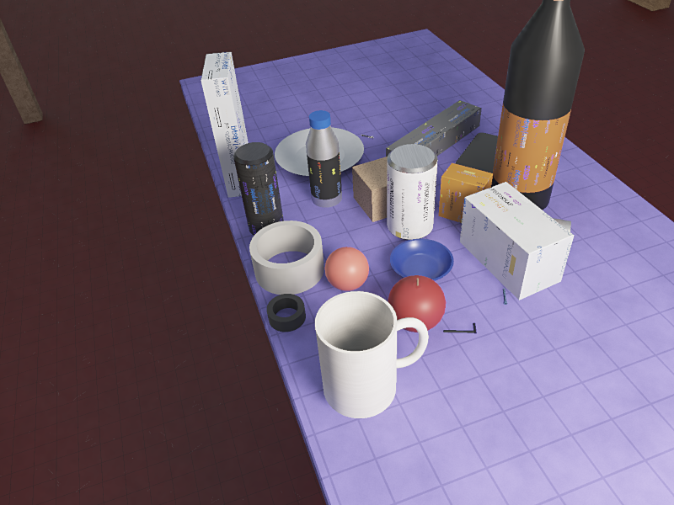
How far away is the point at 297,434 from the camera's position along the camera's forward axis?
146.4 centimetres

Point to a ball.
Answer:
(346,268)

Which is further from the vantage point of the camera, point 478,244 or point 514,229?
point 478,244

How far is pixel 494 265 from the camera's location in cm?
75.5

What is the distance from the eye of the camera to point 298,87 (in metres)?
1.195

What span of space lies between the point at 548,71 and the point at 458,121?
28.6cm

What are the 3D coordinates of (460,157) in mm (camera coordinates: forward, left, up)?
(958, -203, 156)

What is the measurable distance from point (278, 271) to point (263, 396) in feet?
2.961

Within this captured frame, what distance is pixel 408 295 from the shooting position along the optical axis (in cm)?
66.9

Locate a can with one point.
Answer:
(411, 191)

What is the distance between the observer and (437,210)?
0.873 meters

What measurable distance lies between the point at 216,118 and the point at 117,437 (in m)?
1.010

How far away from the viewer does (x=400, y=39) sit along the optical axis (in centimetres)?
134.1

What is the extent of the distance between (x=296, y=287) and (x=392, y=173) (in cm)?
19.4

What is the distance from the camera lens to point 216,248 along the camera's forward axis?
200.5 cm

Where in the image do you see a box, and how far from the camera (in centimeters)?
(443, 128), 97.4 centimeters

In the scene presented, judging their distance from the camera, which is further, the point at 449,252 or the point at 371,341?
the point at 449,252

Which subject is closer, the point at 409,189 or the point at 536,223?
the point at 536,223

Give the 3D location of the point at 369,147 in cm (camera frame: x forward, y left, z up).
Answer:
(101.2, -5.6, 18.2)

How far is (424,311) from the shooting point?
0.663 metres
